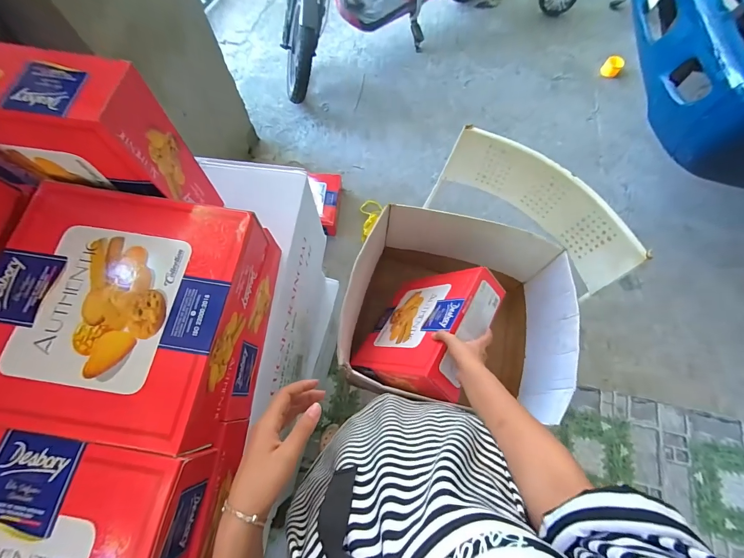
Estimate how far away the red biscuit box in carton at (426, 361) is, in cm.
74.0
